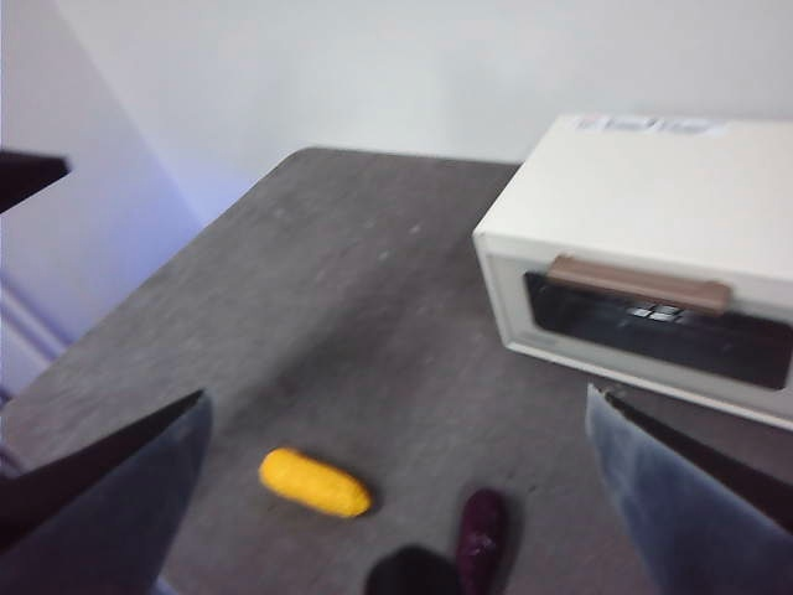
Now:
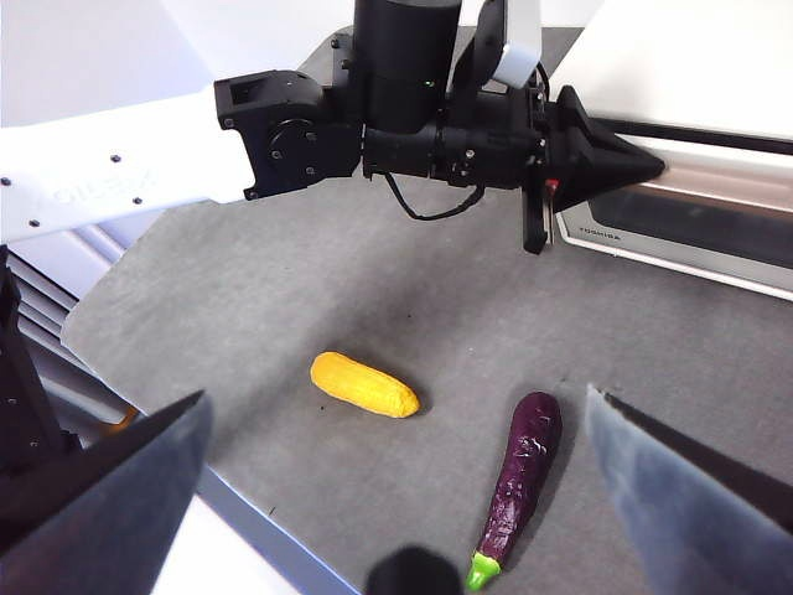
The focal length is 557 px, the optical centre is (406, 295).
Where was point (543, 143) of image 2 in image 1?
moved
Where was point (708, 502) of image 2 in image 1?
on the gripper
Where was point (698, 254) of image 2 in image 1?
[623, 361]
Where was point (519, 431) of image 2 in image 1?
[469, 530]
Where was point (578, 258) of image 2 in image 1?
[518, 362]
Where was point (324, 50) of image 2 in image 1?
[285, 164]
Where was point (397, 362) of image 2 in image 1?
[348, 460]
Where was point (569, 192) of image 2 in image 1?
moved
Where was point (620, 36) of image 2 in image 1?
[550, 176]
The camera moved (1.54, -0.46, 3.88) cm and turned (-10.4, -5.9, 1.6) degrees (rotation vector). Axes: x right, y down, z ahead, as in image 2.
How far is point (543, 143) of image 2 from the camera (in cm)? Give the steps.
In image 1: it moved, so can't triangulate
Estimated depth ≈ 36.0 cm
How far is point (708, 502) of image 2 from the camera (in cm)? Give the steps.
In image 1: it moves with the camera, so can't triangulate
Estimated depth ≈ 8.7 cm
